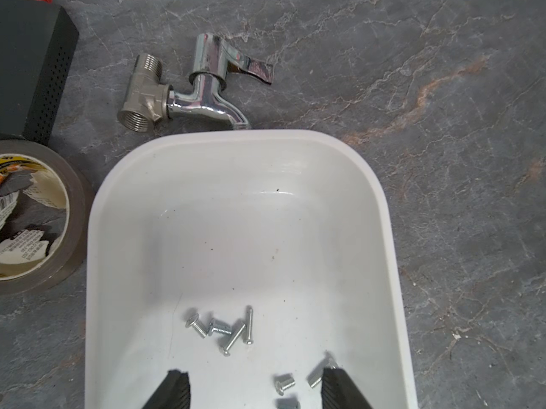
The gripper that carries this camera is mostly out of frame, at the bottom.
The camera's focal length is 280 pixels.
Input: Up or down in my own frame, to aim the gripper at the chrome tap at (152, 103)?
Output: Up.
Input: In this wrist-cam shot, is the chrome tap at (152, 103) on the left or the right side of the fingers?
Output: Left.
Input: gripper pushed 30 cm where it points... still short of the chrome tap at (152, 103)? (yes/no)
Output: No.
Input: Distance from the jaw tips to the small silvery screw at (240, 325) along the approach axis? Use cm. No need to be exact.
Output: 9 cm.
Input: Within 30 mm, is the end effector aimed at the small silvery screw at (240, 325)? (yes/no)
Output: No.
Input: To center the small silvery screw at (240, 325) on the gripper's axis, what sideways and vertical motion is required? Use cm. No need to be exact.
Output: 1 cm to the left / 6 cm down.
